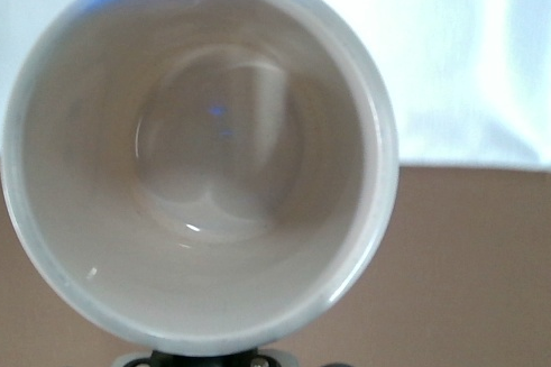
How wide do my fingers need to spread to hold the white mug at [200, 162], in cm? 9.7 centimetres.
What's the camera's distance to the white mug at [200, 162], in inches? 7.4 inches.
